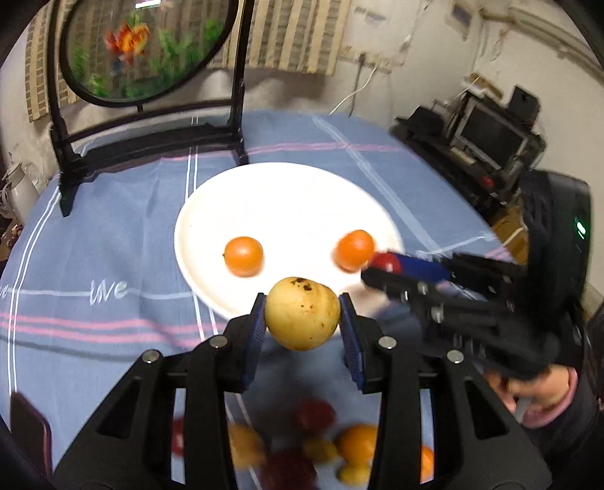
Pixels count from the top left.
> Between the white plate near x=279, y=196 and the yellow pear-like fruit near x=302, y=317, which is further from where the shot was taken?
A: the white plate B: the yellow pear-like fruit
A
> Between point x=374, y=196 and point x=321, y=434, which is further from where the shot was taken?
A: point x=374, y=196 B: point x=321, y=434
A
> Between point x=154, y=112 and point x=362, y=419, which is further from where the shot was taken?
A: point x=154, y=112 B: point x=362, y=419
A
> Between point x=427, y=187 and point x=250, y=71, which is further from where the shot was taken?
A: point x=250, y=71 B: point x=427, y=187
A
